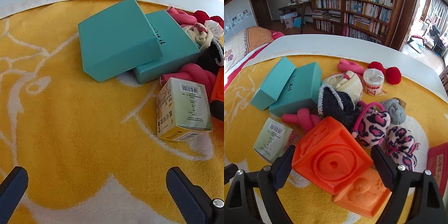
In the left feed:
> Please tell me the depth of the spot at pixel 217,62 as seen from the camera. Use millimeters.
Approximately 165mm.
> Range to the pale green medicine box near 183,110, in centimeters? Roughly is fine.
Maybe 14cm.
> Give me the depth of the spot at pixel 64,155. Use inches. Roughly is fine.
Roughly 6in from the viewpoint.
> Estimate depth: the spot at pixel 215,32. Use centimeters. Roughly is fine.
About 22cm from the camera.
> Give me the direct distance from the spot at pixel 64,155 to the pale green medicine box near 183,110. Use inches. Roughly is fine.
Around 5in.
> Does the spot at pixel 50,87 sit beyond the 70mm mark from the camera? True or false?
True.
